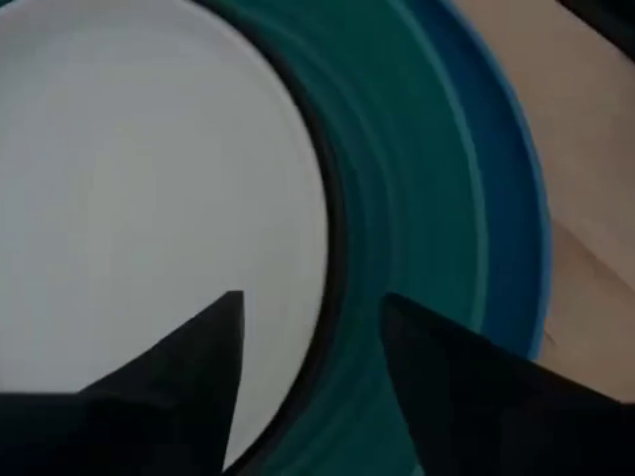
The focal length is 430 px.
Input: What's the distance to the point at (x=191, y=97) from the camera position?
(A) 308 mm (B) 180 mm
Output: B
Input: Length of the straight line joining the point at (x=191, y=97) and the point at (x=368, y=329)?
(A) 122 mm (B) 79 mm
Output: A
Input: What depth does the camera see the point at (x=56, y=344) at?
(A) 191 mm (B) 101 mm
Output: A
Input: depth of the point at (x=131, y=324)
(A) 187 mm (B) 92 mm (C) 45 mm
Output: A
Input: i need the depth for the point at (x=368, y=329)
(A) 321 mm (B) 1151 mm (C) 608 mm (D) 170 mm
Output: D
Input: How far into the scene is the point at (x=121, y=275), counting from the camera?
(A) 94 mm (B) 267 mm (C) 189 mm (D) 134 mm
Output: C
Input: Estimate the camera's range to the point at (x=125, y=42).
(A) 170 mm (B) 264 mm (C) 639 mm (D) 411 mm
Output: A
